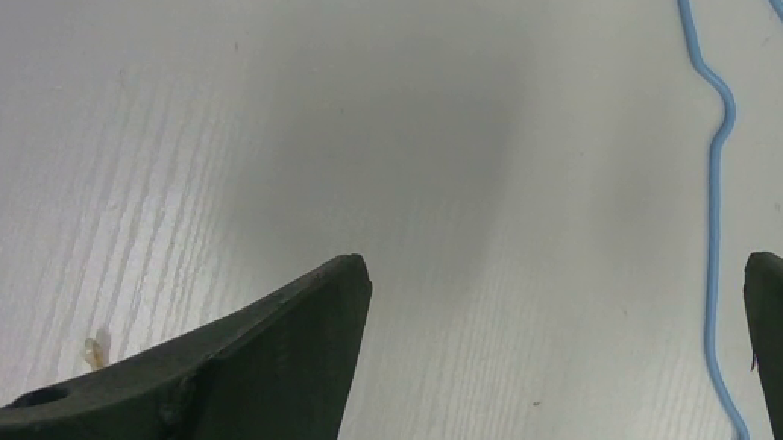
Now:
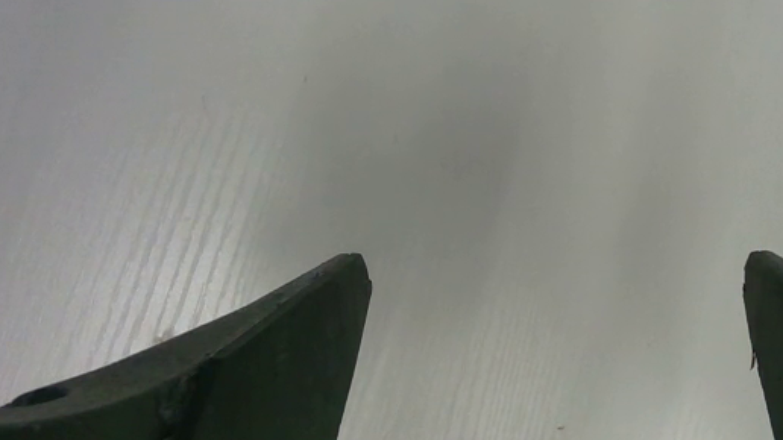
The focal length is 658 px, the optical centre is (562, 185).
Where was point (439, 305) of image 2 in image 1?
[401, 285]
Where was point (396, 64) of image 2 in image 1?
[338, 26]
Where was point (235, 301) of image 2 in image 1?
[178, 292]
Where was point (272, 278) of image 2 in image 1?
[215, 267]
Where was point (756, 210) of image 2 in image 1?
[732, 167]
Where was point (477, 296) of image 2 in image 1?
[441, 273]
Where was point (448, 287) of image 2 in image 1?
[409, 265]
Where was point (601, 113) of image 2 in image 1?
[566, 70]
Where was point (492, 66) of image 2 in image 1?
[445, 24]
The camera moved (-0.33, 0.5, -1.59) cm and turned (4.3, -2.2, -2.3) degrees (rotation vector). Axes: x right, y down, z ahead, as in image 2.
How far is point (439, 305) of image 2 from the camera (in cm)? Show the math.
Match in image 1: (401, 285)
Lens distortion: small
Corrected for the turn = (401, 285) rotated by (-4.3, 2.2, 2.3) degrees = (421, 329)
Shift in y = 329 - 305 = 24 px
Pixels from centre = 329 - 185 = 144 px
Depth = (focal length × move down - pixels from centre × move ahead) / shift = (658 × 0.5 - 144 × (-1.59)) / 24 = (329 - (-228.96)) / 24 = 557.96 / 24 = 23.2 cm
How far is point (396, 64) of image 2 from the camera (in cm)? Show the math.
Match in image 1: (338, 26)
Lens distortion: small
Corrected for the turn = (338, 26) rotated by (-4.3, 2.2, 2.3) degrees = (374, 71)
Shift in x = 374 - 396 = -22 px
Pixels from centre = 374 - 562 = -188 px
Depth = (focal length × move right - pixels from centre × move ahead) / shift = (658 × (-0.33) - (-188) × (-1.59)) / (-22) = (-217.14 - 298.92) / (-22) = -516.06 / (-22) = 23.5 cm
